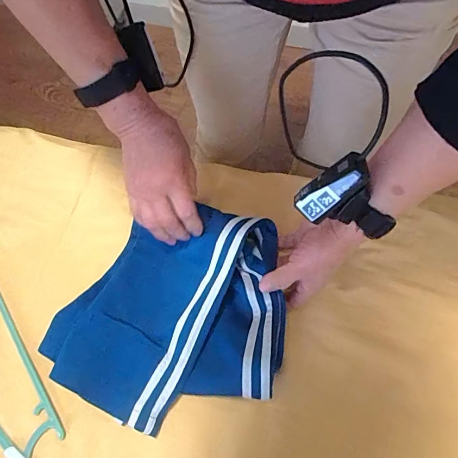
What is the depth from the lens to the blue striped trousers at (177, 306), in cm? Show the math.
Edges: (39, 346), (284, 346)
Physical size across the view ~ 28.5 cm
Apparent size = 284 - 39 = 245 px
Focal length ~ 380 px
Depth = focal length * physical size / apparent size = 380 * 28.5 / 245 = 44.2 cm
